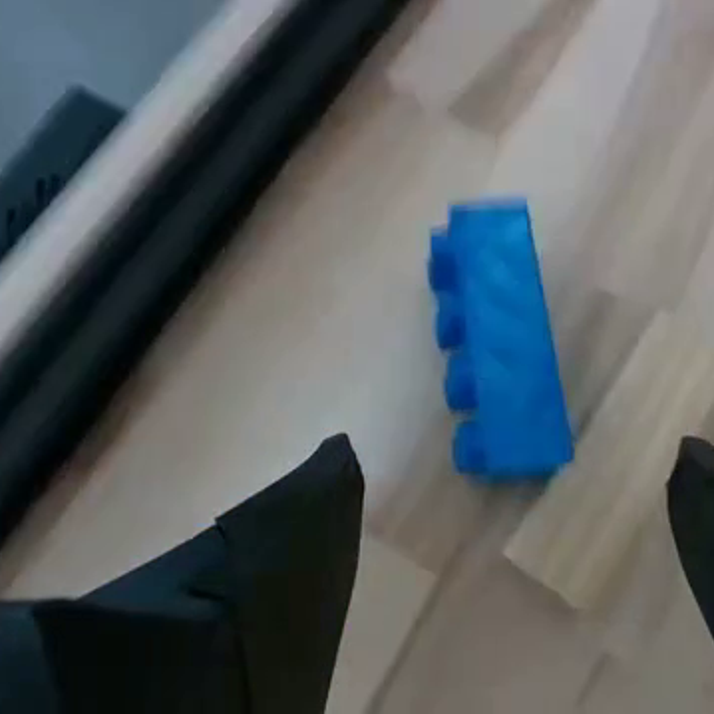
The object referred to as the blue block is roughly 64 millimetres long.
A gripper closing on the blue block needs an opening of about 24 millimetres.
